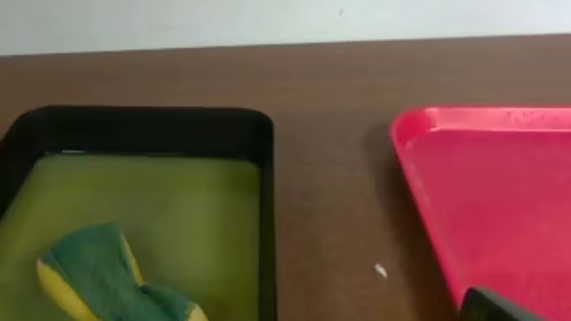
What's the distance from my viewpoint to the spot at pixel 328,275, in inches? I'd say 13.7 in.
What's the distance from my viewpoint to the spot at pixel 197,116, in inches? I'd say 16.4 in.
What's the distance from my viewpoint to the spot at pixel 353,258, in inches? I'd say 14.2 in.
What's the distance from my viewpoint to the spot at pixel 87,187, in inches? I'd say 15.6 in.
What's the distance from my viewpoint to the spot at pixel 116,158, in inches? I'd say 16.8 in.
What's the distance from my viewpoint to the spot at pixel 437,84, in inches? I'd say 21.9 in.
